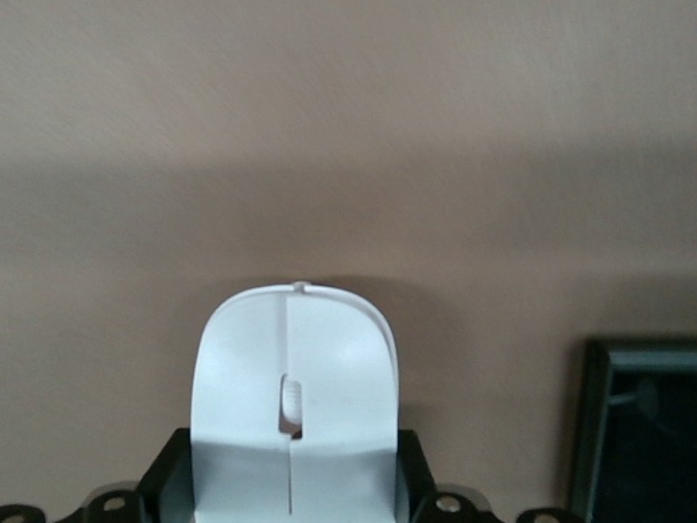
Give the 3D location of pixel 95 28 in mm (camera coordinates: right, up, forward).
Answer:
(-72, 66, 145)

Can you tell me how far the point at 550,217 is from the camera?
0.153m

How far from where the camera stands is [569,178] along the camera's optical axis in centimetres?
15.0

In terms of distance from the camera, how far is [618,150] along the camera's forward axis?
148mm

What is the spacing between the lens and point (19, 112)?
15.1 centimetres

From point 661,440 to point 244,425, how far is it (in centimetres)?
12.3

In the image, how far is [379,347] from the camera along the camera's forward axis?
0.134m

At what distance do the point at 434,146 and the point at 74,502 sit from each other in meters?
0.175

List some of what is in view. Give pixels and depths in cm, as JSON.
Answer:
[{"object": "mouse", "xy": [294, 419], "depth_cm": 13.6}]

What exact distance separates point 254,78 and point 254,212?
38mm

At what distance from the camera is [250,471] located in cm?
13.8

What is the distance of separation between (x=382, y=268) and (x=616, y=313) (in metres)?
0.071

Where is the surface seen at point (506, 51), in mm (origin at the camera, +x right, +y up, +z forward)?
(42, 56, 143)

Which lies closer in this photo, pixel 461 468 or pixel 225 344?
pixel 225 344

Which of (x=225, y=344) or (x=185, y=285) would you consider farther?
(x=185, y=285)

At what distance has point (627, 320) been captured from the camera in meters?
0.159

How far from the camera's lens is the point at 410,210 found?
15.4cm
